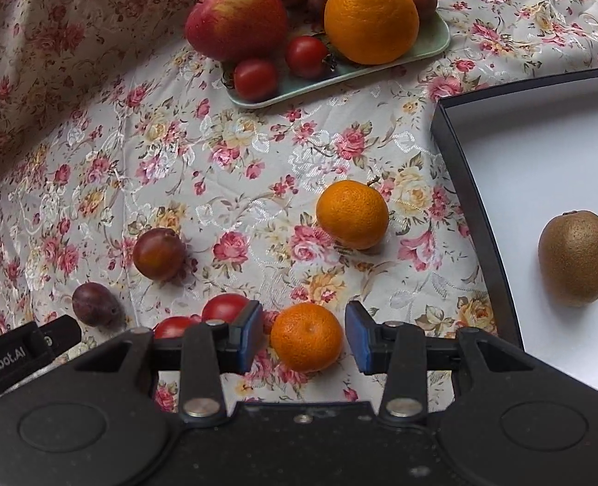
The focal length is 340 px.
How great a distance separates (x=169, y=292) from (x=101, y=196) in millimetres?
114

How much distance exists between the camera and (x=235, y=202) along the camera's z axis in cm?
23.8

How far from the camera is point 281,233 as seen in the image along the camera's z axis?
0.228m

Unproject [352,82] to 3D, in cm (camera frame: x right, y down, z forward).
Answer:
(4.0, -12.1, 23.8)

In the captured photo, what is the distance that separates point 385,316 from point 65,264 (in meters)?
0.273

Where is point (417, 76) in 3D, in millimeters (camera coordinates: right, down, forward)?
(89, -124, 226)

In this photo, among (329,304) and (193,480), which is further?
(329,304)

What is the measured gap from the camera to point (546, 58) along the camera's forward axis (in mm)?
188

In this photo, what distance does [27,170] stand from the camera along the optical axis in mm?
300

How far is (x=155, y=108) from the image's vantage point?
26.7cm

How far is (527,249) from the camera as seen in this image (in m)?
0.192

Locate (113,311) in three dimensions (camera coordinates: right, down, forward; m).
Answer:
(-0.143, 0.054, 0.234)

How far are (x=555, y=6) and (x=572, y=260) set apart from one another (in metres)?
0.261

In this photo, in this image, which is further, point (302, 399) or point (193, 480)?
point (302, 399)

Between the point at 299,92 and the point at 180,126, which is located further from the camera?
the point at 180,126

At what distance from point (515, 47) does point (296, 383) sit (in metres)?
0.307

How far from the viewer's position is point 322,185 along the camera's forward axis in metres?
0.228

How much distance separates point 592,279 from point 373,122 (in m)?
0.179

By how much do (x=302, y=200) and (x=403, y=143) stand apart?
0.260 feet

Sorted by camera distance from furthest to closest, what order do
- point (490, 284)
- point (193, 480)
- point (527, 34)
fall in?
point (527, 34)
point (490, 284)
point (193, 480)

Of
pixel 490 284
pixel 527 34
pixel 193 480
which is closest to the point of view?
pixel 193 480

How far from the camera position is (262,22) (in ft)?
0.667

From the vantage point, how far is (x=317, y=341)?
18.3 centimetres
